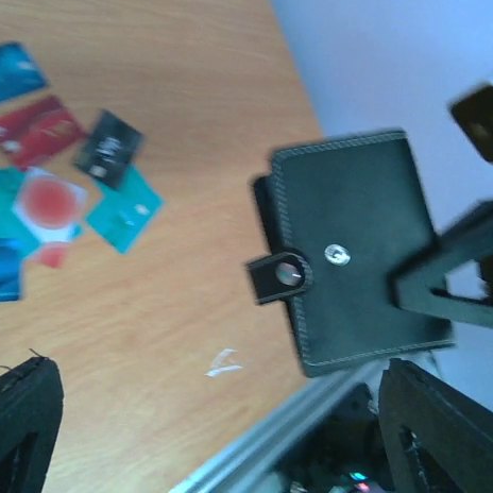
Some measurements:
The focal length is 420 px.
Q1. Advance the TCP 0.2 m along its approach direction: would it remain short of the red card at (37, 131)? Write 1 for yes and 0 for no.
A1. 1

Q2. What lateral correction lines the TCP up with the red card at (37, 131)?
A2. Left by 0.179 m.

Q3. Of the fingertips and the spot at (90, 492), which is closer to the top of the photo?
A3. The fingertips.

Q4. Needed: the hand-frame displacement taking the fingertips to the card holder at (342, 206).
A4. Right by 0.055 m, then up by 0.001 m, then forward by 0.106 m.

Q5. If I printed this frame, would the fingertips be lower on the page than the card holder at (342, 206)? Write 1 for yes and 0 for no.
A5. 1.

